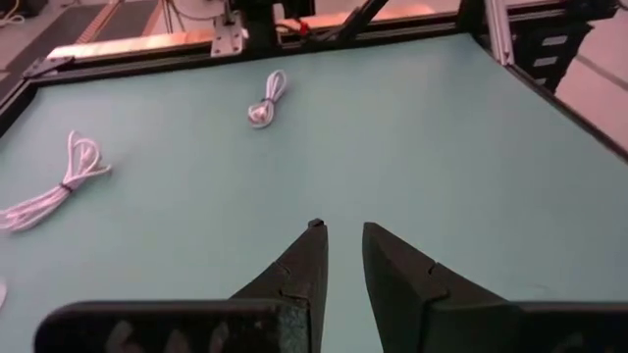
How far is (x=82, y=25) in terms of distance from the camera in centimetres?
285.3

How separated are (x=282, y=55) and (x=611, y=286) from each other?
1.614 feet

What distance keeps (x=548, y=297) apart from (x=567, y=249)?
0.176 ft

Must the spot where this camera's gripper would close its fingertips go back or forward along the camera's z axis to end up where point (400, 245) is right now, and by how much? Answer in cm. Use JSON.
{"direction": "back", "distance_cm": 2.5}

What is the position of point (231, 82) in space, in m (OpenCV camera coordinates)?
(-0.129, -0.146, 0.477)

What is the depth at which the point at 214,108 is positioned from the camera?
0.43 metres

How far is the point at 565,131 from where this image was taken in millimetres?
365

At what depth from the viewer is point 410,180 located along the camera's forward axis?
325 millimetres

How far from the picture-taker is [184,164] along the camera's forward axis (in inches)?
14.18

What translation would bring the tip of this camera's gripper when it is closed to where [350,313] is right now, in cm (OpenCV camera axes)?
(1.5, 8.1, 12.8)

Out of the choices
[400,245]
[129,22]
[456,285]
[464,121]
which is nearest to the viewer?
[456,285]

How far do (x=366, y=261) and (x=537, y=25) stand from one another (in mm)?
637

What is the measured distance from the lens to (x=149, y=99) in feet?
1.50

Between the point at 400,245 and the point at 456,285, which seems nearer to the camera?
the point at 456,285

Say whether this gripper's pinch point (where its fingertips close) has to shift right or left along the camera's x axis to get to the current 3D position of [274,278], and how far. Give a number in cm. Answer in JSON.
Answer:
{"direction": "left", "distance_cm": 1.9}

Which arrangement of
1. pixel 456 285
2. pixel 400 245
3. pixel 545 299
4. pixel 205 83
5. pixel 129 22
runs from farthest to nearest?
pixel 129 22, pixel 205 83, pixel 545 299, pixel 400 245, pixel 456 285

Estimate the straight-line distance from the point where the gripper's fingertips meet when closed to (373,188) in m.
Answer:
0.22

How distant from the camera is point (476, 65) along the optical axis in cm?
47.6

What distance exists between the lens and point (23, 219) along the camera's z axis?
0.31 metres

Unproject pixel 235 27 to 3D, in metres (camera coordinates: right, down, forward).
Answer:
(-0.142, -0.266, 0.553)

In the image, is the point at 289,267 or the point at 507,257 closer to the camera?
the point at 289,267

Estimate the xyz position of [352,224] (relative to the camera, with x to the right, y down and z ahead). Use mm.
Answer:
(33, 41, 292)

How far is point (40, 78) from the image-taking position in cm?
49.8

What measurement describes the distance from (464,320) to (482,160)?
1.099 feet

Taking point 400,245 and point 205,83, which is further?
point 205,83

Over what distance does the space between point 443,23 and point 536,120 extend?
26.7 centimetres

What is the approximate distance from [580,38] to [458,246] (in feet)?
1.80
